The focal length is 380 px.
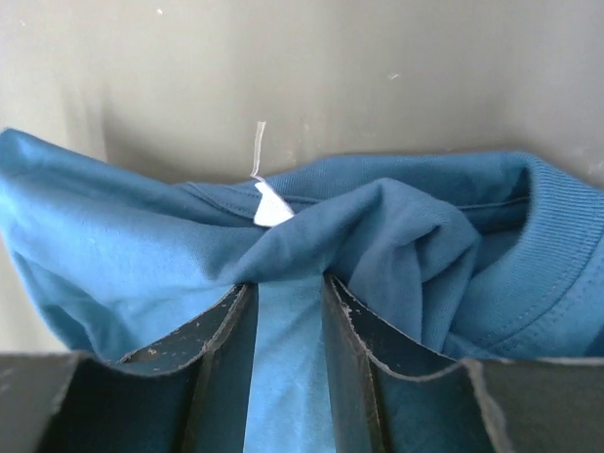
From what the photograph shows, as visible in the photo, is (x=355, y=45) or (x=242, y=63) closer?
(x=355, y=45)

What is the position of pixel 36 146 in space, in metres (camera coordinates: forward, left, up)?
(0.152, 0.107, 0.032)

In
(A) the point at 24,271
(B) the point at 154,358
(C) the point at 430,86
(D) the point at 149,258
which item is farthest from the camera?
(A) the point at 24,271

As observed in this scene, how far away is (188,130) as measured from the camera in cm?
17.2

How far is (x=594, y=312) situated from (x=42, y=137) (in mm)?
289

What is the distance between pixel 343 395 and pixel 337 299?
0.03m

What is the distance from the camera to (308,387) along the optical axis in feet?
0.50

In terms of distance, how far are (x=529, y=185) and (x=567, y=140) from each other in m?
0.01

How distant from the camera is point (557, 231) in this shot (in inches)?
4.21

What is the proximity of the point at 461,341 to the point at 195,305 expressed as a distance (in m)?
0.10

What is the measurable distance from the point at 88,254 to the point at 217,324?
8.7 centimetres

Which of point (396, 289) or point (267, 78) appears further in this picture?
point (267, 78)

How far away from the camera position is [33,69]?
8.65 inches

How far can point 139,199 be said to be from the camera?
0.15 metres

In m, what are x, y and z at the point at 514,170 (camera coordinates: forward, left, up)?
(0.110, -0.061, 0.016)

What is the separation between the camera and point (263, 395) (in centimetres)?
16.2

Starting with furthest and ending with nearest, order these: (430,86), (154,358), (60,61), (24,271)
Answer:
(60,61), (24,271), (430,86), (154,358)

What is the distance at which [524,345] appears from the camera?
11.7 centimetres

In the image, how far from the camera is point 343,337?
0.295 feet

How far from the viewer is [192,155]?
0.17 m

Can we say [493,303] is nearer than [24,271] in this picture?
Yes

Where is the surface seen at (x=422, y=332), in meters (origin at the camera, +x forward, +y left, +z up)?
(0.126, -0.040, -0.035)

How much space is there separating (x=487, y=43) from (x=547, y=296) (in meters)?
0.07
